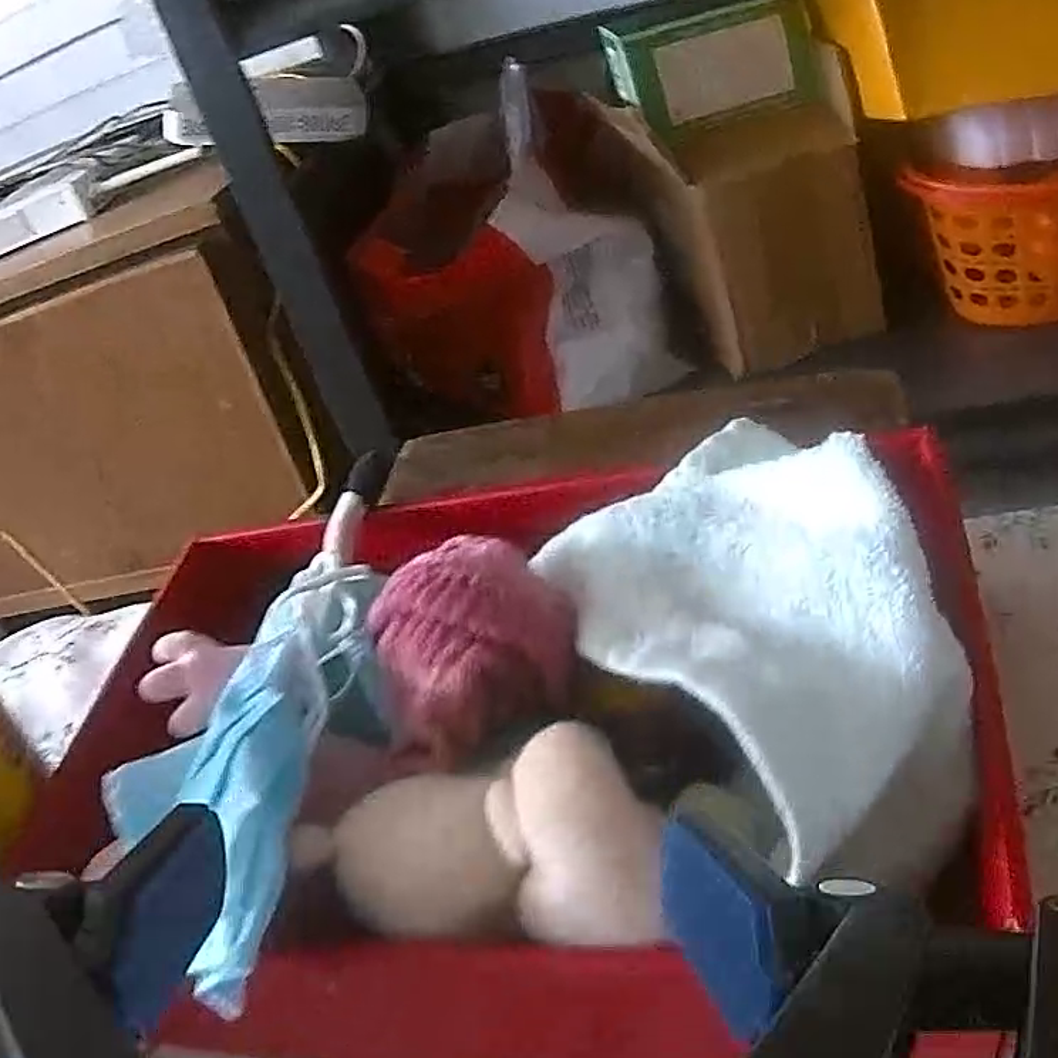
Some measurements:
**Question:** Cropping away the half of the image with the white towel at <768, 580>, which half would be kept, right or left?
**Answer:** left

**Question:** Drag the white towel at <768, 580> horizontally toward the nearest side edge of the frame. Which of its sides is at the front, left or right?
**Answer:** right

